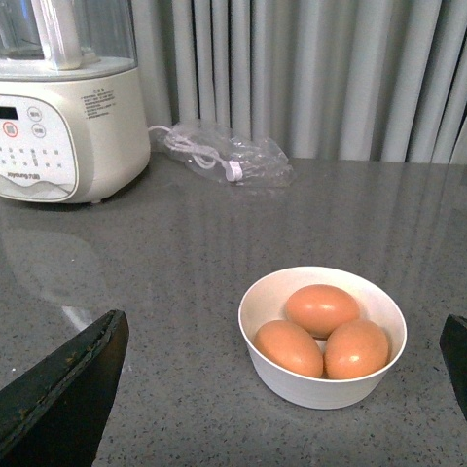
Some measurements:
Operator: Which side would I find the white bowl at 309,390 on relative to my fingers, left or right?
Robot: Right.
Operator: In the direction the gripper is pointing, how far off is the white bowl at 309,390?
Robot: 3.5 inches.
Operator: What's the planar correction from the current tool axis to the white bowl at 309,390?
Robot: Right 1.2 inches; down 5.4 inches.
